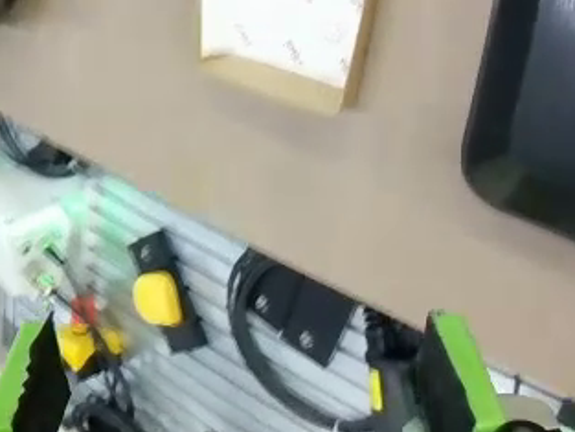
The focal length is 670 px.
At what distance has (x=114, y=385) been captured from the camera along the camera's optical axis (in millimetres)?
881

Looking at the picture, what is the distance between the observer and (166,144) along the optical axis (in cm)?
53.6

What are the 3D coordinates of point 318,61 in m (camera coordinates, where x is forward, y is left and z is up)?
(0.434, -0.021, 0.102)

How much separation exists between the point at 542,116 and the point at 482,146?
0.039m

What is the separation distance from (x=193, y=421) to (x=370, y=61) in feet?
1.910

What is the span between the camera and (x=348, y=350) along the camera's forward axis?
0.655m

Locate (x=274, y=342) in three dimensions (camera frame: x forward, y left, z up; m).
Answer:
(0.712, 0.013, -0.137)

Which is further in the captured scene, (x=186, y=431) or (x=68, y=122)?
(x=186, y=431)

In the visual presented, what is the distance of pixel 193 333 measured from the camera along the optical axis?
77.6 centimetres

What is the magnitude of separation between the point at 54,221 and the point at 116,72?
37.0 centimetres

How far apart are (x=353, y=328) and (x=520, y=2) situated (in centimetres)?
38.4

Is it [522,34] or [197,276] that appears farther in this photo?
[197,276]

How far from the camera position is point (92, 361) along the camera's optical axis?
85.4 centimetres

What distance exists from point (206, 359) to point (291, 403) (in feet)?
0.409

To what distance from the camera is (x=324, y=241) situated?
1.535 feet

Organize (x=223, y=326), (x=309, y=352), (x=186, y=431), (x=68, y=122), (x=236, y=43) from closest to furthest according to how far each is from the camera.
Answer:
(x=236, y=43), (x=68, y=122), (x=309, y=352), (x=223, y=326), (x=186, y=431)

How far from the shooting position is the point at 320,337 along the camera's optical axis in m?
0.663

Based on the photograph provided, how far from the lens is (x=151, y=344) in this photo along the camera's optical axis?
2.756 ft

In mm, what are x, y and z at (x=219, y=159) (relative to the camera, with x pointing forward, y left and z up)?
(506, 52, 43)

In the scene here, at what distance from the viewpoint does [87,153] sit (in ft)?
1.971

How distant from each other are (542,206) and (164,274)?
0.507 meters

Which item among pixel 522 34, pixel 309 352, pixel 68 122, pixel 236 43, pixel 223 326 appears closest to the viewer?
pixel 522 34
